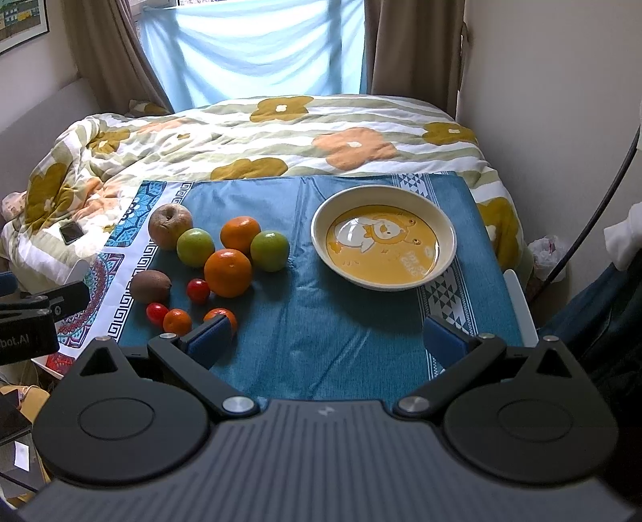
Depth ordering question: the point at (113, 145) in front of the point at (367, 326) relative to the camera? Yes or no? No
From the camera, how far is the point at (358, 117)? ~115.9 cm
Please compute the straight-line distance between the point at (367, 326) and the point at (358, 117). ~103.8 cm
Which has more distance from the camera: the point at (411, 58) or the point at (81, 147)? The point at (411, 58)
